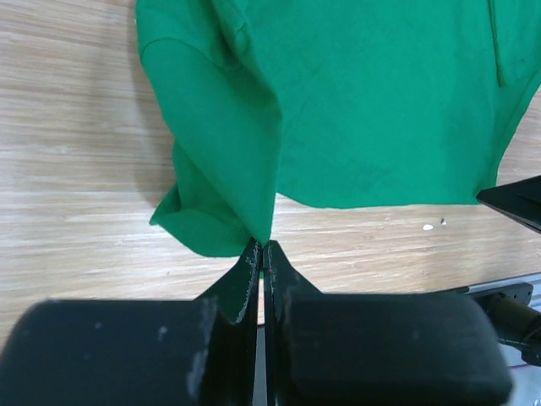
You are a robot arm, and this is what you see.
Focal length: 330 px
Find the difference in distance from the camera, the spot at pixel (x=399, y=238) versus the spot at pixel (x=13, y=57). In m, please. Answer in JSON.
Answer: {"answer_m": 0.188}
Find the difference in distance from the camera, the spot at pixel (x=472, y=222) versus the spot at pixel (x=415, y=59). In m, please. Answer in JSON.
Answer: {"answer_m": 0.108}
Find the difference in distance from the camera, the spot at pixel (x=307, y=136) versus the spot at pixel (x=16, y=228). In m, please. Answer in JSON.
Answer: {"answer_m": 0.078}
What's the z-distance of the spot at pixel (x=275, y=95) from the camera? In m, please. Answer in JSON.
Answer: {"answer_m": 0.274}
